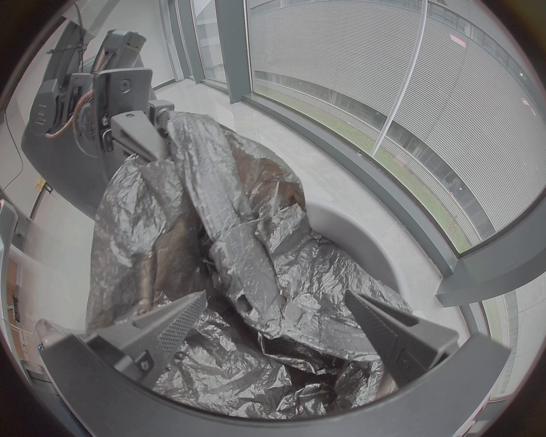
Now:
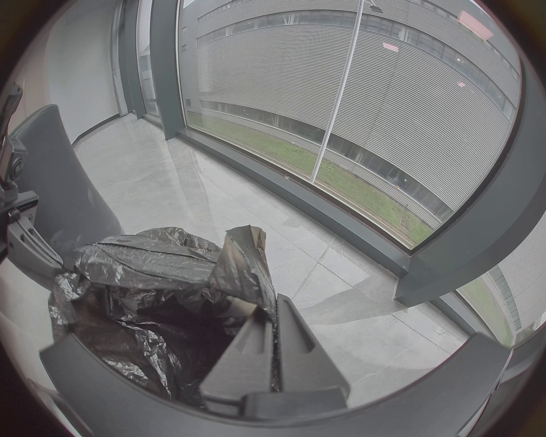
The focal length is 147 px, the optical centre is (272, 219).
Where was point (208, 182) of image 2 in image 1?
[279, 146]
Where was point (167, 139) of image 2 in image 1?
[232, 103]
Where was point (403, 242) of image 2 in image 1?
[455, 244]
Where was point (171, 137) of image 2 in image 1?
[237, 101]
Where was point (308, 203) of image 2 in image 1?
[378, 183]
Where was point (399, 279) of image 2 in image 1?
[443, 278]
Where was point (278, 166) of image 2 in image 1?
[351, 142]
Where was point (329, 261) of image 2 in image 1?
[389, 242]
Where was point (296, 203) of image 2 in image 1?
[366, 181]
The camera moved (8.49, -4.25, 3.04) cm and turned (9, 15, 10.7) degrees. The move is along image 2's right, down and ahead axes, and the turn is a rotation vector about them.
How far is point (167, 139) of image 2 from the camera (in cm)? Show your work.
Match in image 1: (232, 103)
Lens distortion: too large to triangulate
Depth by eye ≈ 77.6 cm
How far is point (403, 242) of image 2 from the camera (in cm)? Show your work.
Match in image 1: (455, 244)
Lens distortion: too large to triangulate
Depth by eye ≈ 36.1 cm
